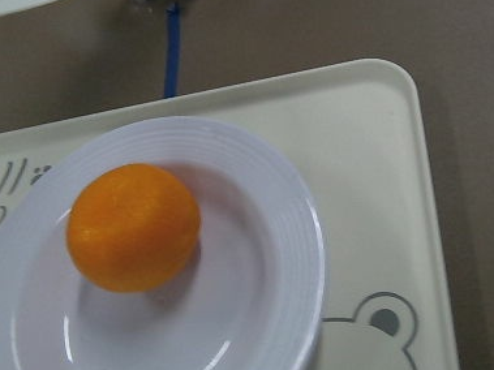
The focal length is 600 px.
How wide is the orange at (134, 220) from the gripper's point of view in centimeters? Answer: 7.2 cm.
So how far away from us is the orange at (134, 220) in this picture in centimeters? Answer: 33.0 cm.
